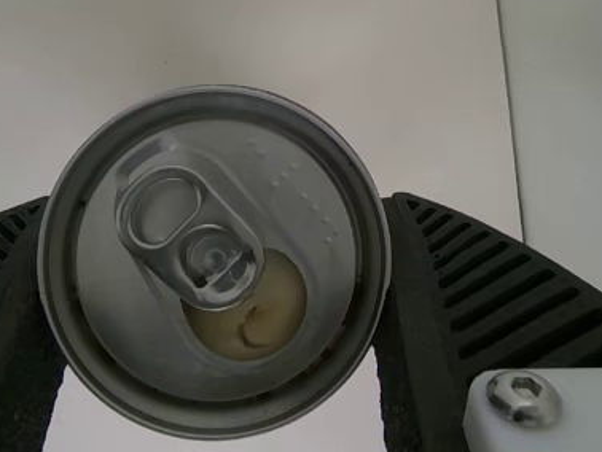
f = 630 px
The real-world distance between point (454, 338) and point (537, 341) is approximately 1cm.
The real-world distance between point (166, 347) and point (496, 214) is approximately 20cm.
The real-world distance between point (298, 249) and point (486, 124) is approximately 19cm.
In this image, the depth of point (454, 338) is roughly 8cm.
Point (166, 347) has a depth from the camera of 10cm.
